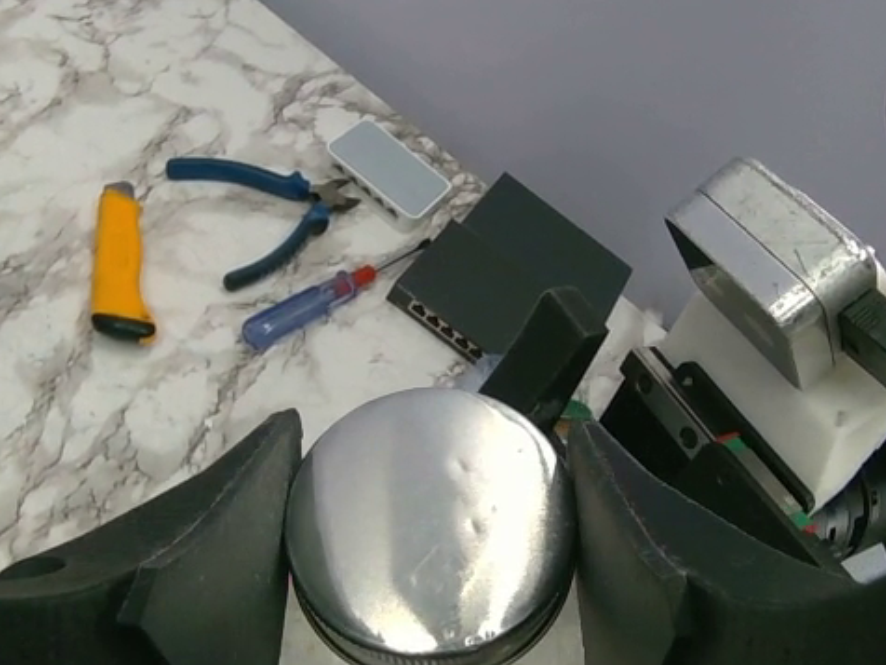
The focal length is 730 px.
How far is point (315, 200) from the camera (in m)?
0.607
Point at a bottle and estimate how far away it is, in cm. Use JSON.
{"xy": [432, 656], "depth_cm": 11.0}
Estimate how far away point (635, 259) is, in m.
0.755
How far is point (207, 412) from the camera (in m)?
0.482
